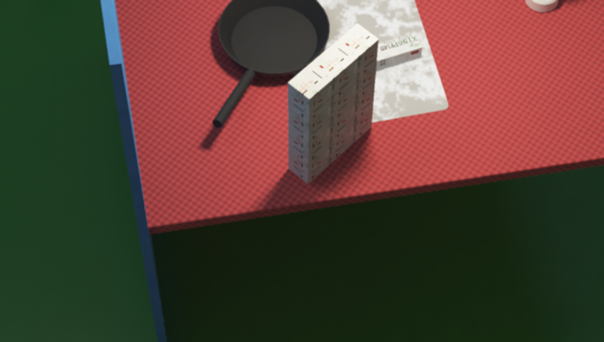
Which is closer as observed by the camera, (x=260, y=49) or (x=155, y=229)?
(x=155, y=229)

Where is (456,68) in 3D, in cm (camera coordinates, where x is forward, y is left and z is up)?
(321.6, -33.1, 22.1)

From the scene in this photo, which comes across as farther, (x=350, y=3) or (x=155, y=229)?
(x=350, y=3)

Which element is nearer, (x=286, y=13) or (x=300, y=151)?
(x=300, y=151)

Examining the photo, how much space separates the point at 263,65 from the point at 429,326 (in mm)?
800

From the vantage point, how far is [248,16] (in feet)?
10.768

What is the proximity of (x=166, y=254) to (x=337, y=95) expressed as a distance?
0.948m

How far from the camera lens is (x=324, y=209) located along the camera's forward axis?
12.296 feet

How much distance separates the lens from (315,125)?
2898 millimetres

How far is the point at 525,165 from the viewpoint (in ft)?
10.117

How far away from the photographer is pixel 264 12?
3287 millimetres

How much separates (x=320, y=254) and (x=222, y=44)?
2.347ft

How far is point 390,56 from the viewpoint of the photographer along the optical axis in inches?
125.38

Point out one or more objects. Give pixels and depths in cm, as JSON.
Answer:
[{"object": "box", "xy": [331, 102], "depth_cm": 289.1}]

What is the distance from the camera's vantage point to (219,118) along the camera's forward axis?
10.010ft

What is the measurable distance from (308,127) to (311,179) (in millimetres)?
202

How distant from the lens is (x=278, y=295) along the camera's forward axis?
11.872 ft

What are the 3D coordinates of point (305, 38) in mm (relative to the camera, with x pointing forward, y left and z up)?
(3250, -7, 288)
